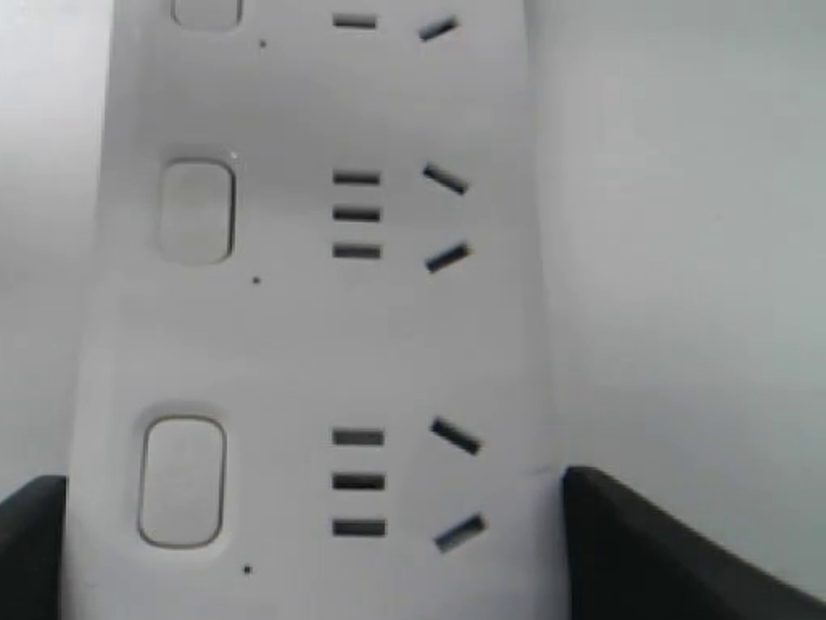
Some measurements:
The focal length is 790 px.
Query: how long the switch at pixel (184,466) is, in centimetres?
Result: Approximately 1.7 cm.
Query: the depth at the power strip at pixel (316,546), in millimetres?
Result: Approximately 104 mm.
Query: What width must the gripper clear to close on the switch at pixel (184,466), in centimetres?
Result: Approximately 1.1 cm.
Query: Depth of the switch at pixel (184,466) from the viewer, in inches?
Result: Approximately 4.2 in.
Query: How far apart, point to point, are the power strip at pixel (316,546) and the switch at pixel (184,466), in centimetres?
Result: Approximately 2.0 cm.
